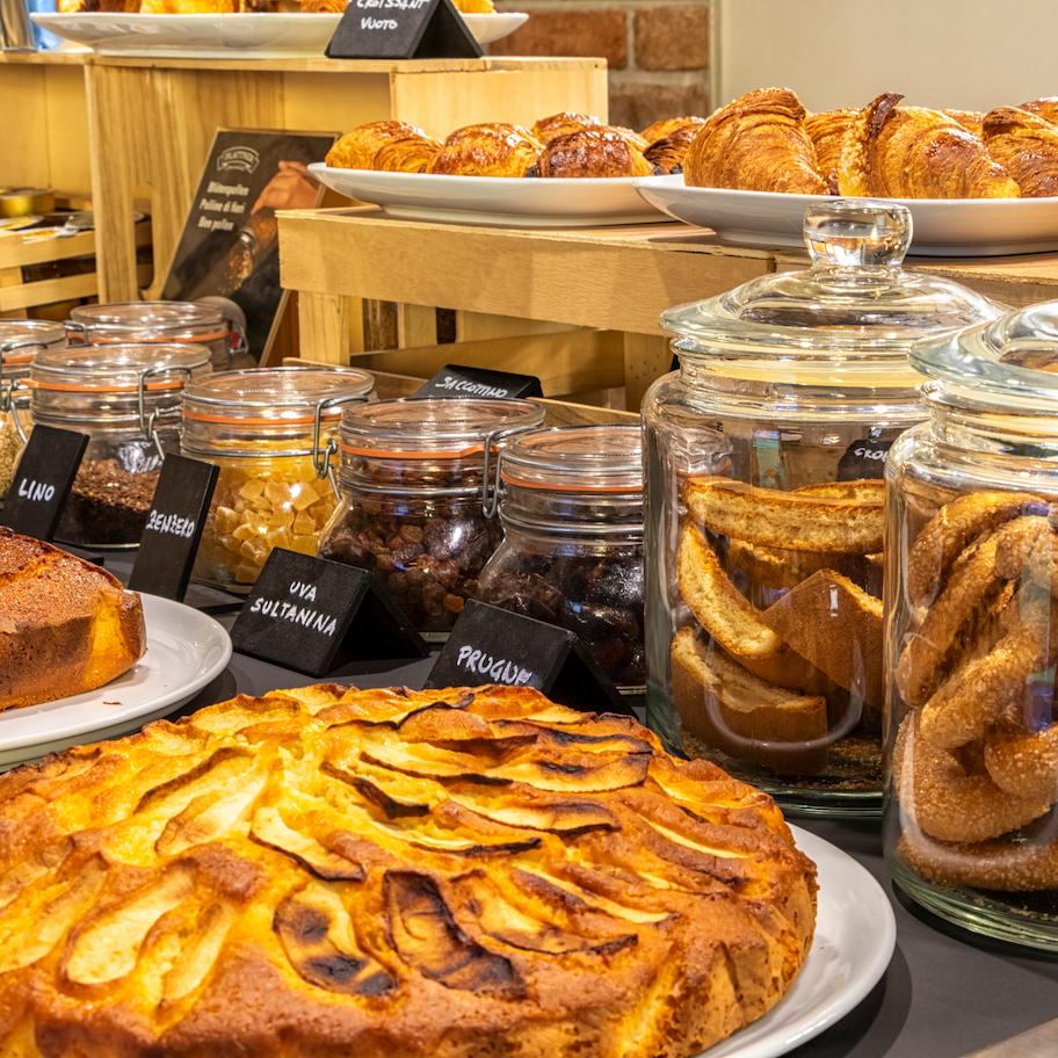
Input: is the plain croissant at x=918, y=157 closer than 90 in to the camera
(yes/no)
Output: Yes.
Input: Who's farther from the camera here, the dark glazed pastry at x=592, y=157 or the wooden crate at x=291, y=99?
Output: wooden crate
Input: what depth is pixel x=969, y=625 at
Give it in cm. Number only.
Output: 101.3
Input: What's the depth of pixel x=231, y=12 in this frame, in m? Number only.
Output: 2.040
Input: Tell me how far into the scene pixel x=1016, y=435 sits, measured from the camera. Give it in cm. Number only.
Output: 100.3
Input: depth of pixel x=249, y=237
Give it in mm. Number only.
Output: 1983
